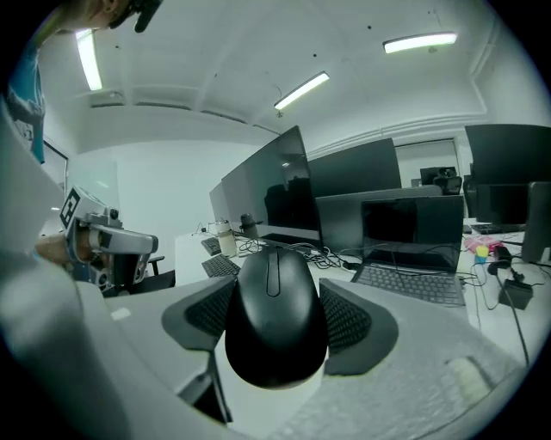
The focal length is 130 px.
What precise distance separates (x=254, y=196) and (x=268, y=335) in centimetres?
49.0

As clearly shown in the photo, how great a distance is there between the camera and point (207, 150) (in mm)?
2426

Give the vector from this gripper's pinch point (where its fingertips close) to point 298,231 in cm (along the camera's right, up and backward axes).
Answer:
(7.4, 0.8, -27.9)

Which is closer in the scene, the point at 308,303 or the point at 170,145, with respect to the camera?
the point at 308,303

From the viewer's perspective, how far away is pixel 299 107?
2.740m

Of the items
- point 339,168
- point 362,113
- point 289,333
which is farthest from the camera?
point 362,113

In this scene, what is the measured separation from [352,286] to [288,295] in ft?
0.130

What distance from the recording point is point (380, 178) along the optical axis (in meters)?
0.455

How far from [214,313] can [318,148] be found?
337.7 centimetres

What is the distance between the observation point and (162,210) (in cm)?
189.5

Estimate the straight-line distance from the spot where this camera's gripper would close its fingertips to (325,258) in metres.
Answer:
0.448

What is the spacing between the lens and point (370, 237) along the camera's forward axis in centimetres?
37.0

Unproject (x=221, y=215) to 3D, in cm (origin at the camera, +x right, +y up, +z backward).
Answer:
(-43.3, 1.1, -99.7)

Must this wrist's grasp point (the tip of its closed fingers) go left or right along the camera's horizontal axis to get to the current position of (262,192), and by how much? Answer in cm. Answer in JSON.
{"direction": "left", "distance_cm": 4.3}

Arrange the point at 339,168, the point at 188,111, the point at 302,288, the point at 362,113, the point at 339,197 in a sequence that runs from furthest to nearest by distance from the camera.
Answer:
1. the point at 188,111
2. the point at 362,113
3. the point at 339,168
4. the point at 339,197
5. the point at 302,288

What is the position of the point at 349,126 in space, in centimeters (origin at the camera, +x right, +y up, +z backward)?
(154.3, 187.7, -218.5)

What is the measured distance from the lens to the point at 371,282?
0.286 metres

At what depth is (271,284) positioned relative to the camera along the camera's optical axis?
0.269ft

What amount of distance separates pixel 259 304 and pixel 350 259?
0.469 m

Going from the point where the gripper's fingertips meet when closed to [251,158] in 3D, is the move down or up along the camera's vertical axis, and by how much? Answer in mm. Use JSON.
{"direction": "up", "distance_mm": 273}

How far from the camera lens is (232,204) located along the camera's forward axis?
736 mm

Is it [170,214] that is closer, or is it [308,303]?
[308,303]

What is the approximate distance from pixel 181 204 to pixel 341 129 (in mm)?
3578

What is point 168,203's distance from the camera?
196.8cm

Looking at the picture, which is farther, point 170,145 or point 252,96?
point 252,96

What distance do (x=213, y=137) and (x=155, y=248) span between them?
3.223m

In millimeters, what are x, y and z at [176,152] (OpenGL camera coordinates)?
(-1941, 1251, -2023)
